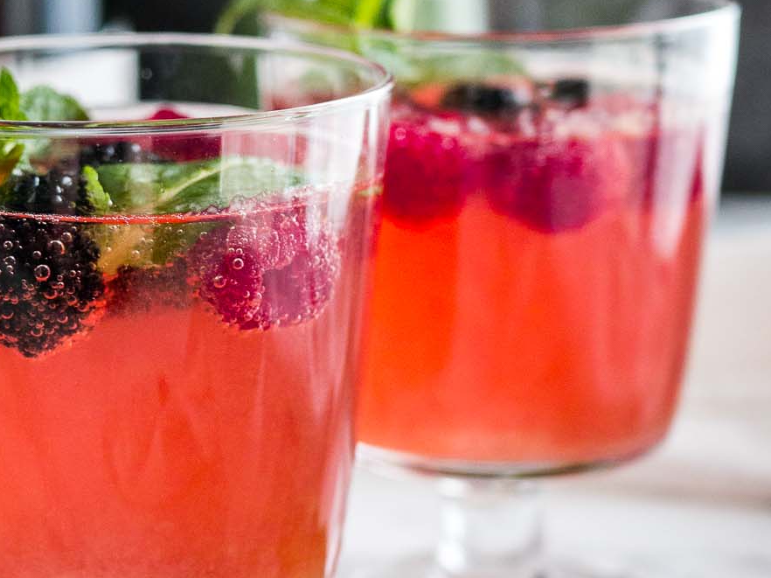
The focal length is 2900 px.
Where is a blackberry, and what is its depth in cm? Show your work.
Pixel: (26, 262)
Opposite edges: (10, 345), (48, 170)
Size in the image = sqrt((48 - 10)^2 + (345 - 170)^2) = 179 px
True size: about 2.7 cm
Distance from the camera = focal length * true size / size in the image = 2900 * 2.7 / 179 = 43.7 cm
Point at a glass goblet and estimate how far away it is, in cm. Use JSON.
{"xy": [116, 408], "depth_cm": 43.8}
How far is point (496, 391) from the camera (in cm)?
52.5
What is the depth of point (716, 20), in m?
0.524
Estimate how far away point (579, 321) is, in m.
0.522
